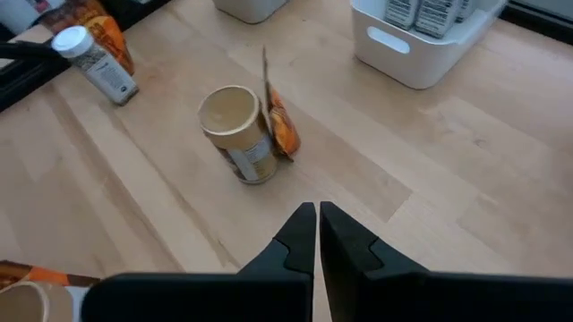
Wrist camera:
If the camera were level and pointing due north, would the white-capped jar seen at column 94, row 62 be toward the west or east? Return JSON.
=> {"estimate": "west"}
To slip past the tray seen at column 421, row 49 without contact, should the gripper travel along the right or left part of the frame? Return JSON.
=> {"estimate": "left"}
Suppose a robot must pull the tray seen at column 421, row 49, not push it, so it lines up with the image centre. Which side of the tray seen at column 421, row 49 should the gripper hold, left or right? Return JSON.
=> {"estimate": "left"}
If a horizontal line sweeps up the photo from its bottom edge, which would it touch first, the brown pouch seen at column 279, row 125 or the white-capped jar seen at column 94, row 62? Return JSON.
=> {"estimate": "the brown pouch"}
Looking at a transparency of this image from the side where it reads correctly, is the white-capped jar seen at column 94, row 62 to the left or right? Return JSON.
=> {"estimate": "left"}
If the photo is cropped starting at the lower edge, would the white-capped jar seen at column 94, row 62 be removed before the brown pouch seen at column 279, row 125? Return JSON.
=> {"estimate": "no"}
